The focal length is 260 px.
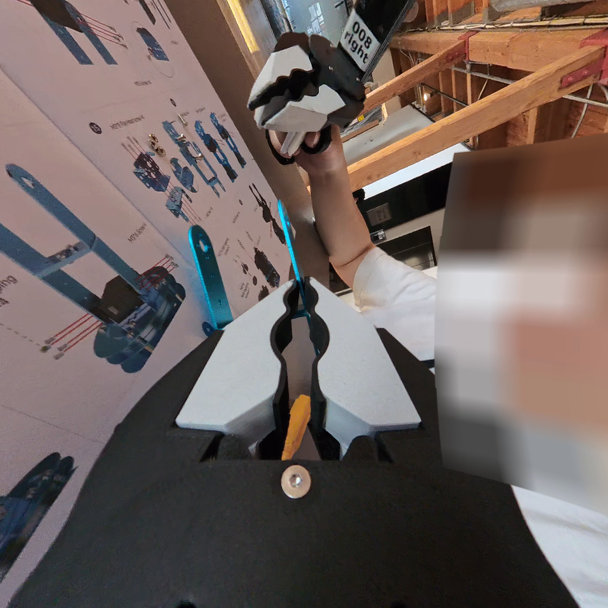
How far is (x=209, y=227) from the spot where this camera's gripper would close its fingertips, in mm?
87

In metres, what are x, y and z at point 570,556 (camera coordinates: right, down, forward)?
(0.205, 0.194, 0.196)

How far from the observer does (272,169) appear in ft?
1.179

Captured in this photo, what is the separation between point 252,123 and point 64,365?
360mm

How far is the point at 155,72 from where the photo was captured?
182 mm

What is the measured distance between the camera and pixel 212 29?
11.91 inches

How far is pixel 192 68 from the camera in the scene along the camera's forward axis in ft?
0.761

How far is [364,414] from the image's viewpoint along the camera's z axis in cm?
6.6

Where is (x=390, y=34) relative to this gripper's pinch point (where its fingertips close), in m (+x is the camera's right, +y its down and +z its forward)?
(0.080, -0.234, 0.083)

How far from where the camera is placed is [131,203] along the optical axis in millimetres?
132

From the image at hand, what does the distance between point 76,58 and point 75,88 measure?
0.068 ft

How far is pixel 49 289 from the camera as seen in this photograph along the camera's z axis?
90mm

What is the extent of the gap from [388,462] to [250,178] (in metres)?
0.295

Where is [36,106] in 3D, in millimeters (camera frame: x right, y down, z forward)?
(-109, -80, 104)

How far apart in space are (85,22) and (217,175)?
0.333 ft

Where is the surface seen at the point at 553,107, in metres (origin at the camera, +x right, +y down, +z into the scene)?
(2.677, -2.110, 2.734)

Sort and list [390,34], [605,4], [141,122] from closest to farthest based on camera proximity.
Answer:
1. [141,122]
2. [390,34]
3. [605,4]

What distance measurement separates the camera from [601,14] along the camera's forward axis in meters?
1.782

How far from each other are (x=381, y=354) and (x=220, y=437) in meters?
0.054

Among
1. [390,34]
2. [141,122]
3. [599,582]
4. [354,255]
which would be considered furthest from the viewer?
[354,255]

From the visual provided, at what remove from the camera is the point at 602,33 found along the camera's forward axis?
169.0 cm

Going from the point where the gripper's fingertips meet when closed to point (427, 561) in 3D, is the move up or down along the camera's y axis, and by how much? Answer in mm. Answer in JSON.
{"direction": "down", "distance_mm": 55}

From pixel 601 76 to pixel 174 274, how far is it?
296.5cm

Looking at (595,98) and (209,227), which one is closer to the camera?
(209,227)

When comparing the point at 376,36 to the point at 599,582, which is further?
the point at 376,36

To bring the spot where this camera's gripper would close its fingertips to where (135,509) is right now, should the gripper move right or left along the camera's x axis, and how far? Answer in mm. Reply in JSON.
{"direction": "left", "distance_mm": 30}

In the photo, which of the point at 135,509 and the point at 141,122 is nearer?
the point at 135,509
